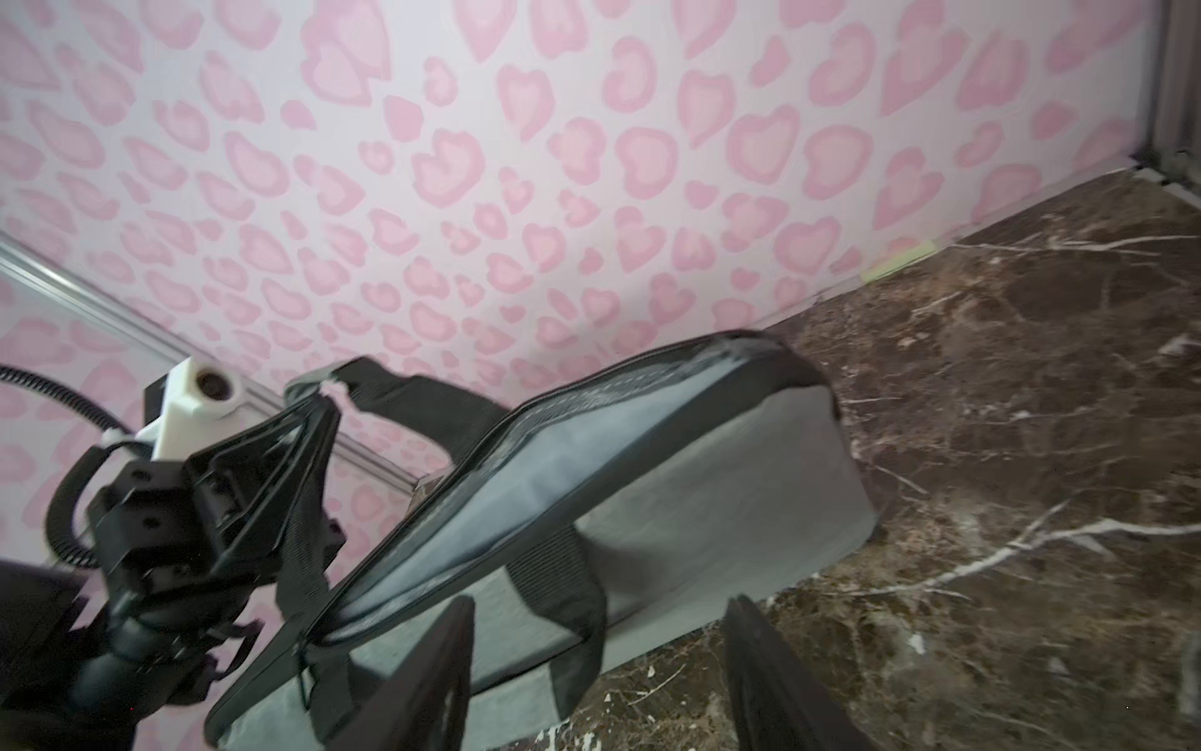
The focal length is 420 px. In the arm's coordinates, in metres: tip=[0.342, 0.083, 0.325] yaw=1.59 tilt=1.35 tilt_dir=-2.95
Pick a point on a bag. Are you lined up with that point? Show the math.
Bag: at (569, 512)
Spot straight below the gripper: below the image
Offset right in the image ≈ -0.038 m
Offset up in the image ≈ 0.052 m
Image right, in the arm's axes = (cos(yaw), sin(yaw)) = (cos(1.59), sin(1.59)) = (-0.019, 1.000)
Image up, in the arm's axes = (-sin(yaw), cos(yaw)) = (-1.000, -0.019)
Move = offset right × image right + offset up × image up = -0.038 × (-0.019, 1.000) + 0.052 × (-1.000, -0.019) = (-0.051, -0.039) m
Goal = tip + move = (0.342, 0.083) + (-0.051, -0.039) = (0.291, 0.044) m
Length of the move = √((-0.051)² + (-0.039)²) = 0.064 m
Lined up (within 0.02 m)? 0.064 ≥ 0.02, so no
